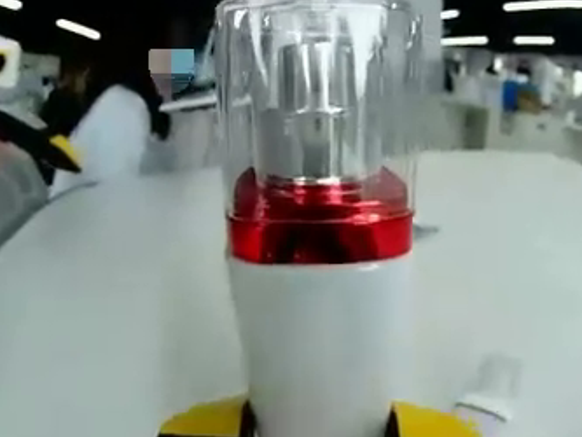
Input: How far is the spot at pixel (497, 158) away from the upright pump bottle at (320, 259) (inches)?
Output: 32.8
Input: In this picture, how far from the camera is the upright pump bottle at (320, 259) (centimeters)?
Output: 6.7
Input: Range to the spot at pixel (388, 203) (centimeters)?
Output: 6.8
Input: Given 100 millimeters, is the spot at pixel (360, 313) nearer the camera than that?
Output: Yes
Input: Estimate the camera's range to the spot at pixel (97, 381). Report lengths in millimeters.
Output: 184
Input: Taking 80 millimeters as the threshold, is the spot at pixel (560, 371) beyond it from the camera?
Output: Yes
